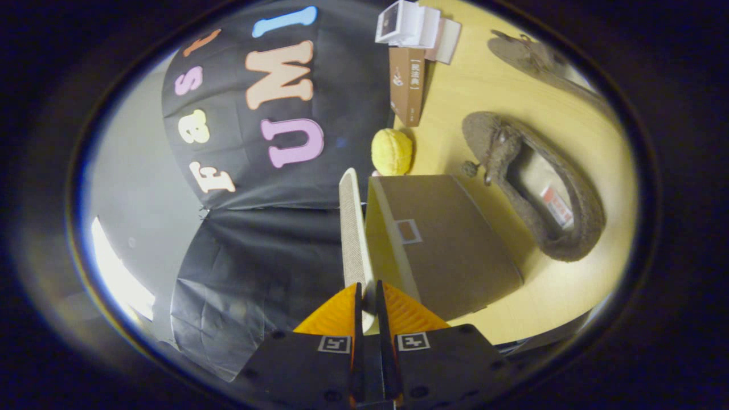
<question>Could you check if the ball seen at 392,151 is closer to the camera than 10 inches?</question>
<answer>No.</answer>
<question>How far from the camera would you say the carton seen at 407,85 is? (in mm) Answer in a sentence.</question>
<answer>The carton seen at 407,85 appears at a camera distance of 364 millimeters.</answer>
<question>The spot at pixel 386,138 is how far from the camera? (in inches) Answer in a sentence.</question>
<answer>Along the camera's viewing axis, the spot at pixel 386,138 is 20.3 inches out.</answer>
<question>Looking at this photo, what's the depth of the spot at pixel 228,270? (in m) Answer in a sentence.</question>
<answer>The z-distance from the camera to the spot at pixel 228,270 is 0.752 meters.</answer>
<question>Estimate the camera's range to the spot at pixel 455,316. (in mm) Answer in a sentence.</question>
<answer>The z-distance from the camera to the spot at pixel 455,316 is 150 millimeters.</answer>
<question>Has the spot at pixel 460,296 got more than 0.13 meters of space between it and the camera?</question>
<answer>Yes.</answer>
